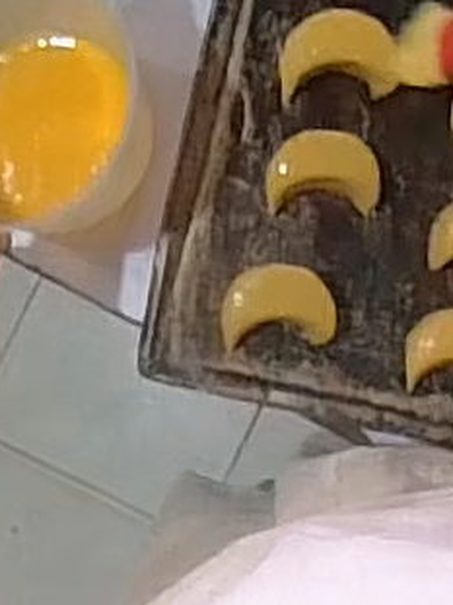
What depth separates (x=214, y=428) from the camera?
4.373ft

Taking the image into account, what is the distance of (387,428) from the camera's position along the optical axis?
24.41 inches

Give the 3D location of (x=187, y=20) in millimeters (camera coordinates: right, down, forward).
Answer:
(-20, -151, 629)

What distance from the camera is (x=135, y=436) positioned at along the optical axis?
132.4 centimetres

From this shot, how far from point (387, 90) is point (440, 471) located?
225 mm

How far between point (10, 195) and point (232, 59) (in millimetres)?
141

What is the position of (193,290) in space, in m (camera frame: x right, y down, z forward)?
(-0.017, -0.006, 0.627)

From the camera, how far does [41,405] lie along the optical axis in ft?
4.370

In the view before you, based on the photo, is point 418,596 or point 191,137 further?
point 191,137

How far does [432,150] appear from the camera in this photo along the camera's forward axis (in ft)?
2.054

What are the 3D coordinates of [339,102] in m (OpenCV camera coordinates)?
(0.063, -0.110, 0.634)

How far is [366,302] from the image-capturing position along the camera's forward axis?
623mm

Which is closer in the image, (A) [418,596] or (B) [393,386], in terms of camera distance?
(A) [418,596]

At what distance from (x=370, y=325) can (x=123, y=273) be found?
138mm

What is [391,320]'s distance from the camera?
24.57 inches

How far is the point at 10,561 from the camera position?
1.393 meters

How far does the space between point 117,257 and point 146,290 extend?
2.5 cm

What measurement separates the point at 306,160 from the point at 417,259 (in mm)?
82

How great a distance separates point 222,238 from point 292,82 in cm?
9.3

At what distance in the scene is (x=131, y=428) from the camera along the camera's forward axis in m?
1.326
